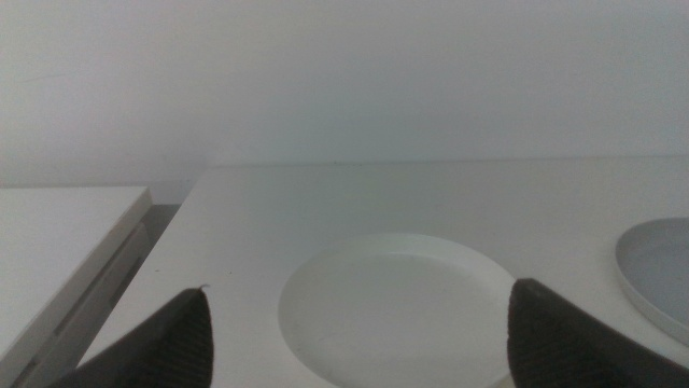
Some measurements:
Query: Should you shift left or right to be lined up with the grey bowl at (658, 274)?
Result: right
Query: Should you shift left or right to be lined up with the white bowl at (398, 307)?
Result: right
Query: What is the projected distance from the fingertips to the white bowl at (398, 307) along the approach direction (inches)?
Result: ~8.6 inches
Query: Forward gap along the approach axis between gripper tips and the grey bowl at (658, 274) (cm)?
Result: ~24.7 centimeters
